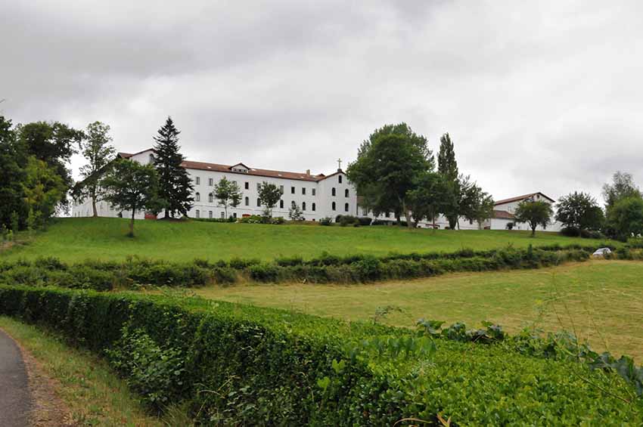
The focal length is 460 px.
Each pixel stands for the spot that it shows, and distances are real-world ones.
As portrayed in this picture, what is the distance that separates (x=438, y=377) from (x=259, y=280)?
89.5ft

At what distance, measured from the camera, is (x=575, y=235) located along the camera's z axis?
74250 mm

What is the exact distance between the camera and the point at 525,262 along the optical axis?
38.4 m

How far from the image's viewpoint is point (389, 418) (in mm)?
2689

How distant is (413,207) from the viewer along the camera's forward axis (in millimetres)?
68375

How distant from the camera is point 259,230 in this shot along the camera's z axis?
54.5 metres

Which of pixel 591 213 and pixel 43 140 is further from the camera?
pixel 591 213

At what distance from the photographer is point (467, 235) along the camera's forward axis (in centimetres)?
6312

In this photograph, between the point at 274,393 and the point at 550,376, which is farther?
the point at 274,393

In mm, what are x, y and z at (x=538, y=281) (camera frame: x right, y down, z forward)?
(14126, 4422, 29625)

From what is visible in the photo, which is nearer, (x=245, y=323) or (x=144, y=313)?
(x=245, y=323)

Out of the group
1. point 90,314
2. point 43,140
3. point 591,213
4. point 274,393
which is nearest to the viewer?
point 274,393

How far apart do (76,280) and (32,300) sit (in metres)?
8.52

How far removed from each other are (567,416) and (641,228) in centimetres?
7751

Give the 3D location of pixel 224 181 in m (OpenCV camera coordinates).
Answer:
(-15.17, -4.96, 71.19)

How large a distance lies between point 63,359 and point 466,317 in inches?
542

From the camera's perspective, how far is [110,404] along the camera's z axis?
6539mm

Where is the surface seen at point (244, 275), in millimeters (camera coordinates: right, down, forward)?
(-4906, 3963, 29141)

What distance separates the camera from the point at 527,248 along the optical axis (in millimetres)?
39781

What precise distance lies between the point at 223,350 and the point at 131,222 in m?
48.3

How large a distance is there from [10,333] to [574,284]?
566 inches

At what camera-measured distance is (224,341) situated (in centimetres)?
531

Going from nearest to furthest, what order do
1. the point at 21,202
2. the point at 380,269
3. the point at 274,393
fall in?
the point at 274,393 < the point at 380,269 < the point at 21,202
